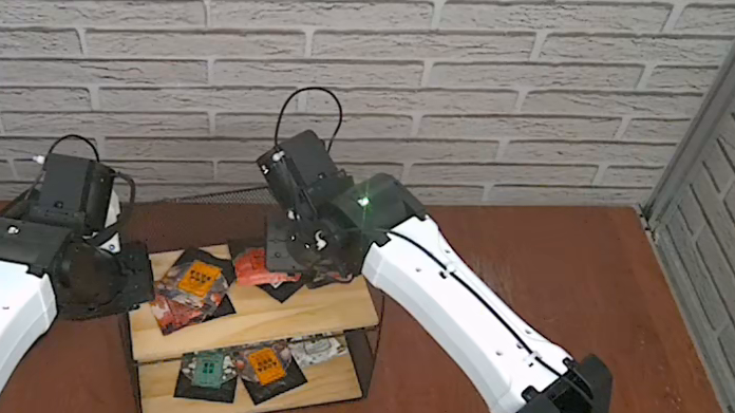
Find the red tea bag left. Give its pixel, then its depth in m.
(171, 314), 0.883 m
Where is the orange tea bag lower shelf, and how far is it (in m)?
(267, 373), 1.001 m
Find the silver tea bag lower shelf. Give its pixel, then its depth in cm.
(307, 351), 102.9 cm
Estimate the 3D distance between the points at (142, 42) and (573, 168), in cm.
69.7
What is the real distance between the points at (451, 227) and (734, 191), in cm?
39.2
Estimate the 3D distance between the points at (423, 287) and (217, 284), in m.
0.334
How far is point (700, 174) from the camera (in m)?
1.160
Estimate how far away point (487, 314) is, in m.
0.610
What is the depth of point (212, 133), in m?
1.162
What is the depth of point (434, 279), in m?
0.628
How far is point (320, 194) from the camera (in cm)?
71.1
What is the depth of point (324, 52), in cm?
105.9
